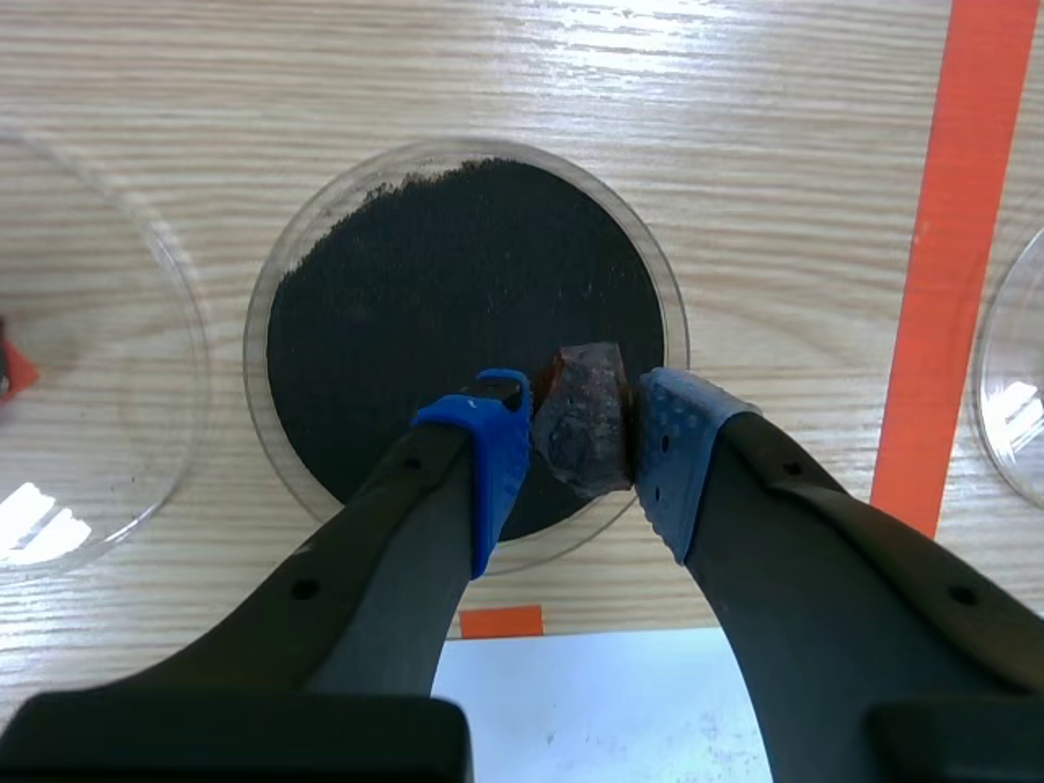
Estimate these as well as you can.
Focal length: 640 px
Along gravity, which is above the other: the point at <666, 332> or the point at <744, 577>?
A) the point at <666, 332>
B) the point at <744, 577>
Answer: B
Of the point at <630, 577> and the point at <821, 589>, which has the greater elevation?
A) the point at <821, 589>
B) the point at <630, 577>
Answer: A
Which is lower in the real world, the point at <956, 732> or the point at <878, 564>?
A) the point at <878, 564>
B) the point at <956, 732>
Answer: A
